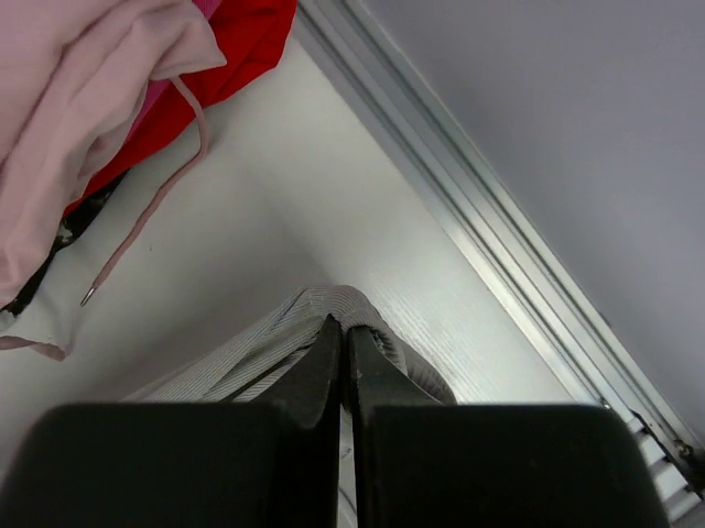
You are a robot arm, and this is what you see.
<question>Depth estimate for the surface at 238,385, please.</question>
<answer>0.178 m</answer>
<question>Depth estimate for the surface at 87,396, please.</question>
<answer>0.317 m</answer>
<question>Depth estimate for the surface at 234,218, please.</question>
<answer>0.319 m</answer>
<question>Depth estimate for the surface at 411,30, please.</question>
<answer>0.327 m</answer>
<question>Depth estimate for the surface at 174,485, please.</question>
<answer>0.030 m</answer>
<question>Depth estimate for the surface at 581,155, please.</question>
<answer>0.255 m</answer>
